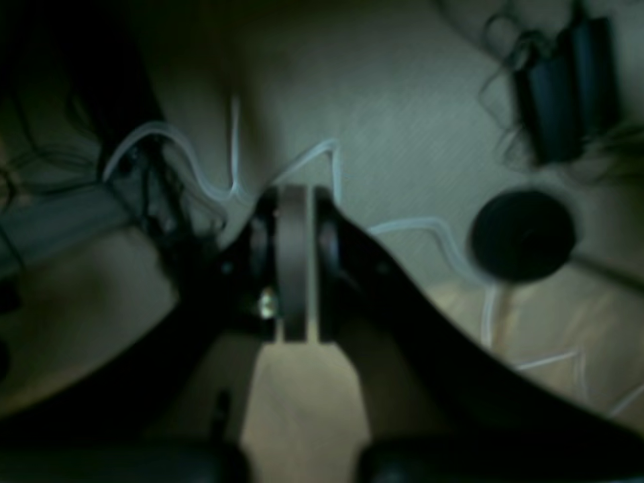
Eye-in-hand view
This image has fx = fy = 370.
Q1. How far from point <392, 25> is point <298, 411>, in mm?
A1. That's roughly 353mm.

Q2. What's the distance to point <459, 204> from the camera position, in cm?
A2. Looks like 33.8cm.

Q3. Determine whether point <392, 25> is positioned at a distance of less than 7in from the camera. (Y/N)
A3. N

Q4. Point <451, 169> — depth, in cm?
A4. That's 32.8cm.

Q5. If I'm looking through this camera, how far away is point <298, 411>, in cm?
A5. That's 35.8cm.

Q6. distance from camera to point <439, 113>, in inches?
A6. 12.4in from the camera.

